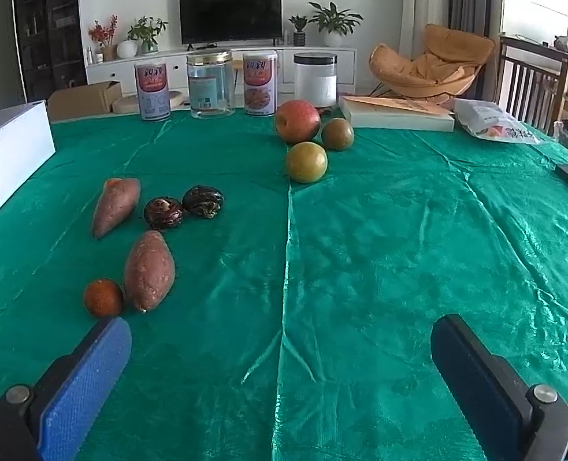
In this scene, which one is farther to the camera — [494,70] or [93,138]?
[494,70]

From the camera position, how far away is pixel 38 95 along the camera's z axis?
274.9 cm

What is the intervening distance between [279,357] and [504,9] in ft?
9.141

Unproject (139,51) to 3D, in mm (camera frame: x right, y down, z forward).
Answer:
(-1276, -1573, 2671)

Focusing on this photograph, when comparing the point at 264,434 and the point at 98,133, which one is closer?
the point at 264,434

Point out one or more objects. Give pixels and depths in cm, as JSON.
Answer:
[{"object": "bag", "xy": [496, 123], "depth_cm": 55.3}, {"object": "flat box", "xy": [398, 113], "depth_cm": 60.1}]

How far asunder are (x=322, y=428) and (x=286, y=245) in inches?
6.93

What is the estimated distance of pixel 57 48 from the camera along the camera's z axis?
251.1 centimetres

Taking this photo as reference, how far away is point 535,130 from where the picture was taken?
667 millimetres

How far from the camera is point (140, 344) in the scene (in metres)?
0.231

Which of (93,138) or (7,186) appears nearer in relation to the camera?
(7,186)

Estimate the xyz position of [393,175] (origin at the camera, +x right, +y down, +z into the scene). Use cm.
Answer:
(14.3, -7.0, 44.7)

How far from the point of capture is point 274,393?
0.666 feet

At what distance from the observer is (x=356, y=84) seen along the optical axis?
113.74 inches

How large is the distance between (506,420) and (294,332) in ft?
0.628

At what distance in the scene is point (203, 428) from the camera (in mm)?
181

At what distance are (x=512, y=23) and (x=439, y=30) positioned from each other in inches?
22.99

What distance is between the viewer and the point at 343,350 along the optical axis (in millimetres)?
230
